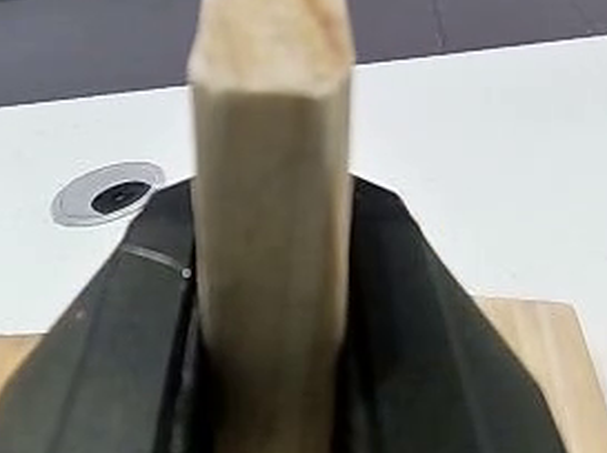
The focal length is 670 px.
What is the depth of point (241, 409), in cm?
6.5
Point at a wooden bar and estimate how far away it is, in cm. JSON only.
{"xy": [272, 147], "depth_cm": 5.6}
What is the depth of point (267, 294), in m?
0.060
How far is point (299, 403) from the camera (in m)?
0.065
